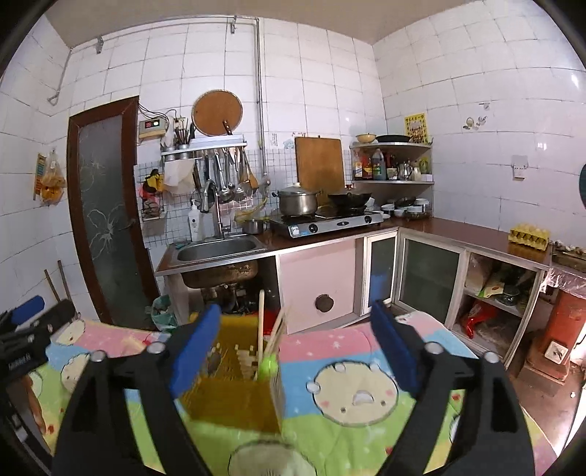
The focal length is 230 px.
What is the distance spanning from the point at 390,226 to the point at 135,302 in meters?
2.022

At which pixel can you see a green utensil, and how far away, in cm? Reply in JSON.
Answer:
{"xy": [268, 365], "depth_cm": 19.9}

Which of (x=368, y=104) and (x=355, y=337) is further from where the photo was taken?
(x=368, y=104)

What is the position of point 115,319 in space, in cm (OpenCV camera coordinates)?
(-147.4, 65.7, 135.1)

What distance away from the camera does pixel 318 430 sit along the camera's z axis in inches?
9.43

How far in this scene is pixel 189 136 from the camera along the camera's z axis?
1310 millimetres

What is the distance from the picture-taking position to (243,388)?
8.53 inches

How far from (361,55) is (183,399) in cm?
280.4

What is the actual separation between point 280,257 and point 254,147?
0.878 m

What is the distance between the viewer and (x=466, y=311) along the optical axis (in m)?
1.149

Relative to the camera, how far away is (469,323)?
3.486 feet

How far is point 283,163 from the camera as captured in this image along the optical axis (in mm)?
1661

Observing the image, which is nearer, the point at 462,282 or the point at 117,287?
the point at 462,282

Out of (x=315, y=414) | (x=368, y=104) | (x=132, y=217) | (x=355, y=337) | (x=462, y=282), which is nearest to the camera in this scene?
(x=315, y=414)

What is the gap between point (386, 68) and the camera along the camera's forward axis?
68.08 inches

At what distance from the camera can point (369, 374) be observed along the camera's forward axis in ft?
1.088

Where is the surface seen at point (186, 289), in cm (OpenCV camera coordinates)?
(-73.8, 33.9, 140.6)

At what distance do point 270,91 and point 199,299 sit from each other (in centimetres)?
171.4
